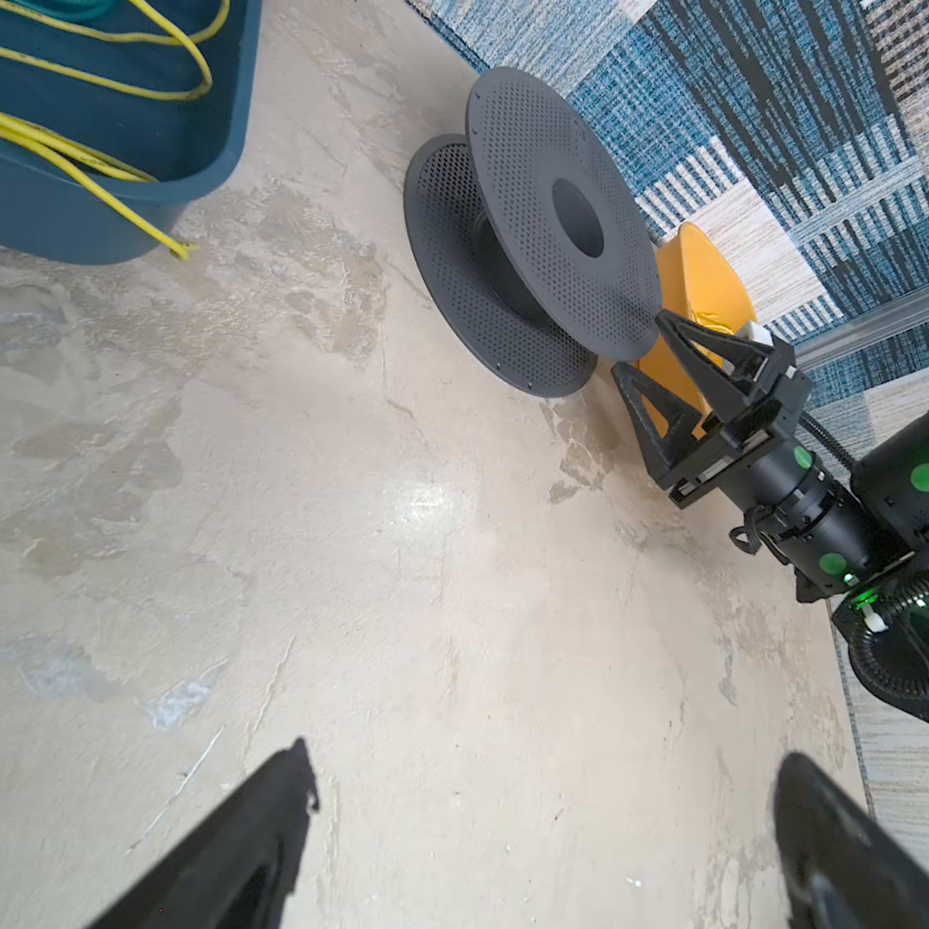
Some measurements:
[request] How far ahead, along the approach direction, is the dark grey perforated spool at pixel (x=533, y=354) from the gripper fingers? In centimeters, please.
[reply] 33.8
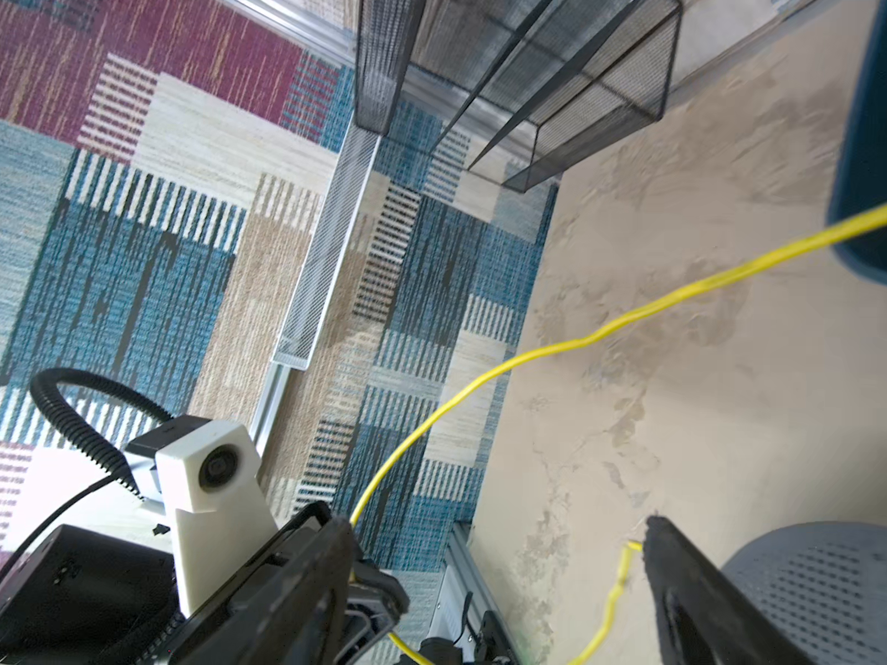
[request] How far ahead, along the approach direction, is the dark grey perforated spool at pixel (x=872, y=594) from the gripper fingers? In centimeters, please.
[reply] 3.9
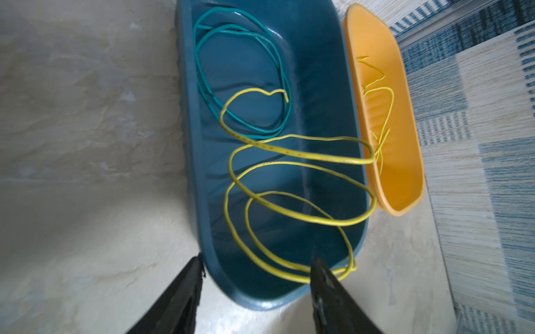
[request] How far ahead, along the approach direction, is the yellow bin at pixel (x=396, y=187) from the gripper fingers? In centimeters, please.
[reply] 18.3
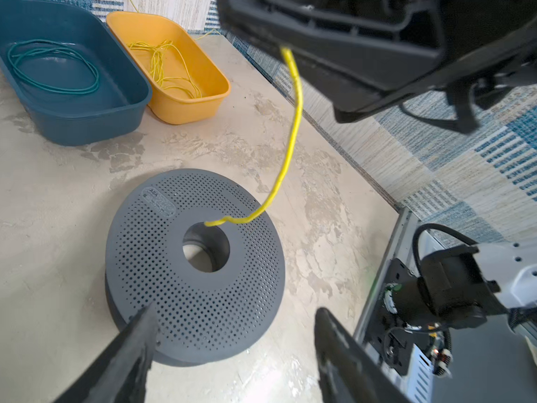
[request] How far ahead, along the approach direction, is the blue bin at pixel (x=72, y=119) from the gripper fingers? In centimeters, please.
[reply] 23.1
